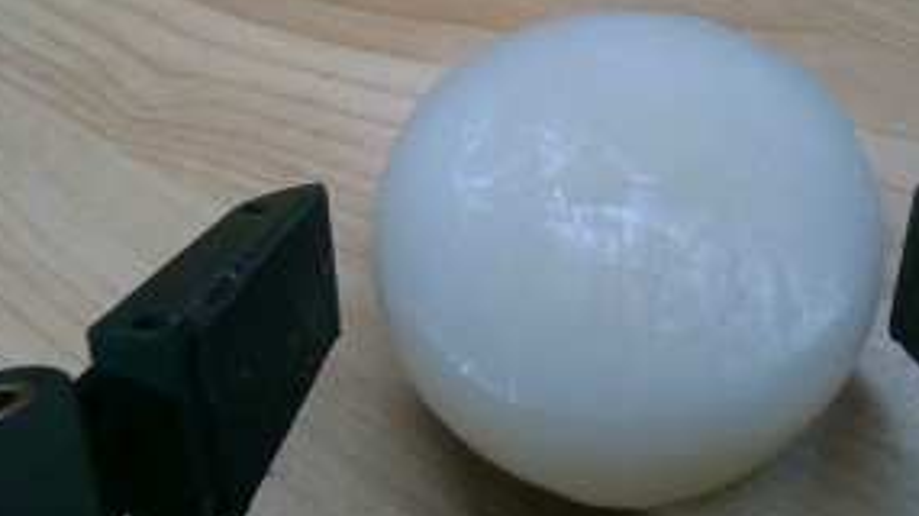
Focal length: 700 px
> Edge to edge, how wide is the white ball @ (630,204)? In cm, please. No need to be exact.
The breadth of the white ball @ (630,204) is about 6 centimeters.
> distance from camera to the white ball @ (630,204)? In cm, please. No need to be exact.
The white ball @ (630,204) lies at roughly 8 centimeters from the camera.
